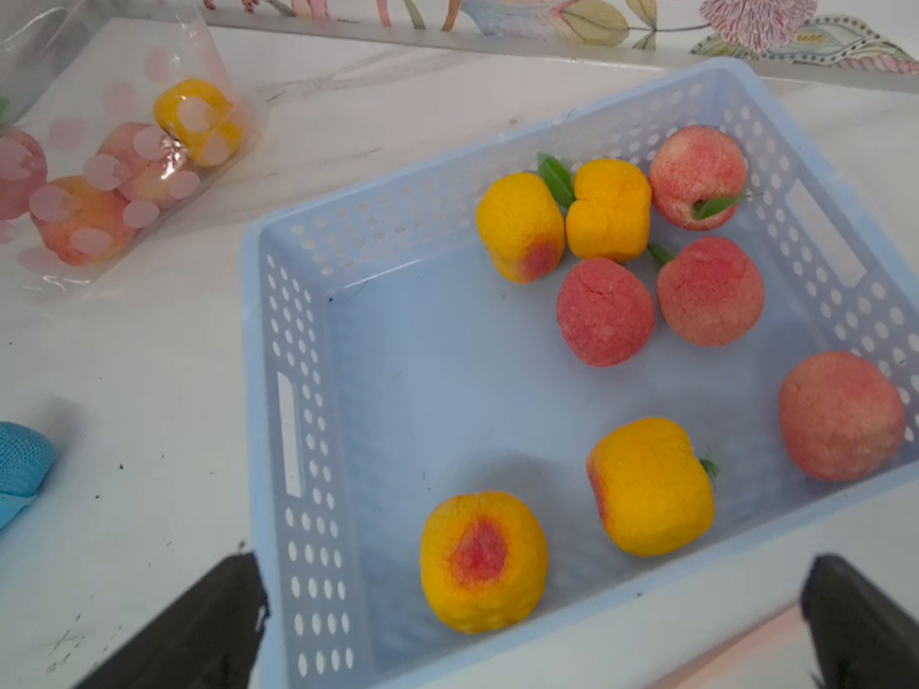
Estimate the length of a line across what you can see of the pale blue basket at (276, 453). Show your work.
Actual size ≈ 33.8 cm
Opposite edges: (251, 487), (885, 240)
Size in pixels = √((885 − 251)² + (487 − 240)²) = 680 px
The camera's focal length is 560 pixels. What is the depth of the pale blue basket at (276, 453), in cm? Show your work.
Depth = focal length × actual size / size in pixels = 560 × 33.8 / 680 = 27.8 cm
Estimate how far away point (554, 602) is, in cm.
29.4
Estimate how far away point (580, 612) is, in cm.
23.2
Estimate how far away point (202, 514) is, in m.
0.348
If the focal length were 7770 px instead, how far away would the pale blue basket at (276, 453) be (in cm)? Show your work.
Depth = focal length × actual size / size in pixels = 7770 × 33.8 / 680 = 386.2 cm
